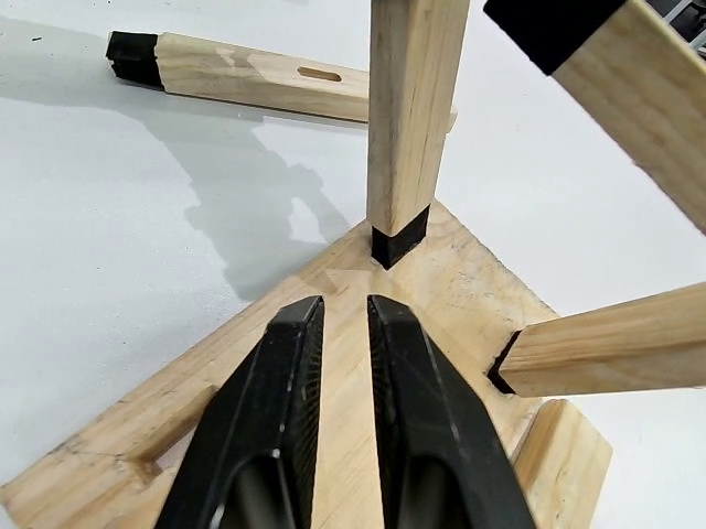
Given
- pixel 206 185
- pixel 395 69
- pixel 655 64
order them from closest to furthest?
pixel 655 64, pixel 395 69, pixel 206 185

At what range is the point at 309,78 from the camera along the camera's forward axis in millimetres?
236

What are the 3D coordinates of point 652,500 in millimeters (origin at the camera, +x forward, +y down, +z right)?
(201, 131, 186)

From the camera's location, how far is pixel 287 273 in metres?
0.195

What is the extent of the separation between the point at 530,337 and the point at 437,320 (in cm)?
4.6

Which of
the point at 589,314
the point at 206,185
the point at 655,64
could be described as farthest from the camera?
the point at 206,185

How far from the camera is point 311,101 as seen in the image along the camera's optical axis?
242 mm

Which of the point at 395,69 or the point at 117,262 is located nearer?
the point at 395,69

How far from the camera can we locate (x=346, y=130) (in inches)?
10.09

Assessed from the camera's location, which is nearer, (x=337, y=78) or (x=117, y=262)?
(x=117, y=262)

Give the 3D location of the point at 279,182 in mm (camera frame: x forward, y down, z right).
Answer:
(221, -68, -45)

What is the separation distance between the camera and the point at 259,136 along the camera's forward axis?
0.232m

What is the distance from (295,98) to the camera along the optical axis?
0.781 ft

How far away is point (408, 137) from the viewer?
126 mm

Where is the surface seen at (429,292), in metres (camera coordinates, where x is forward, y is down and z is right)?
(0.186, 0.004, 0.045)

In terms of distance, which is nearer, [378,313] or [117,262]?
[378,313]

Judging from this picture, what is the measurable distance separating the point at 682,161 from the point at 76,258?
0.239m

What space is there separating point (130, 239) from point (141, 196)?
0.029 m

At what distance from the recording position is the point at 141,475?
12.1 cm

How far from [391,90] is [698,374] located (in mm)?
135

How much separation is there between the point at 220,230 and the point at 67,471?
0.127 metres

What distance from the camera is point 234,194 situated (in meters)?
0.208

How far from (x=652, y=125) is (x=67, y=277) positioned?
0.231 m
